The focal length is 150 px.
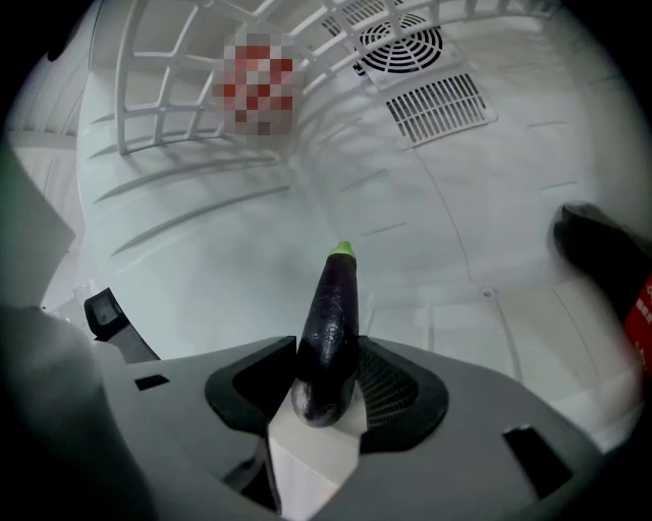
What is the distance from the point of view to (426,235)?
139 mm

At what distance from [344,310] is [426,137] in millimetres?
164

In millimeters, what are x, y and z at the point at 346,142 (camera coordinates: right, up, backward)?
(20, 119, -133)

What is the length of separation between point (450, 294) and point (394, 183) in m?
0.137

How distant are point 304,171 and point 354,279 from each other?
0.448 feet

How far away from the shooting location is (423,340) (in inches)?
4.86

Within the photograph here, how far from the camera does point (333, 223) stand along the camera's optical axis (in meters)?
0.180

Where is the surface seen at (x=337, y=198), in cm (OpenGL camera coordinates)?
(1.2, 6.9, -16.5)

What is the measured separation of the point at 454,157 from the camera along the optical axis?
0.313ft

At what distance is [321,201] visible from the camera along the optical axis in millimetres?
174

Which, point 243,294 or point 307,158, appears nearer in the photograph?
point 243,294

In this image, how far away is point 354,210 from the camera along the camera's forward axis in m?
0.162

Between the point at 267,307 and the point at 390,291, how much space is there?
0.470 feet

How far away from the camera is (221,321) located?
94 millimetres

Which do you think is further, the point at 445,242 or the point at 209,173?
the point at 445,242

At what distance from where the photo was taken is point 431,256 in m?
0.144

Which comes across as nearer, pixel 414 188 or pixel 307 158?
pixel 414 188
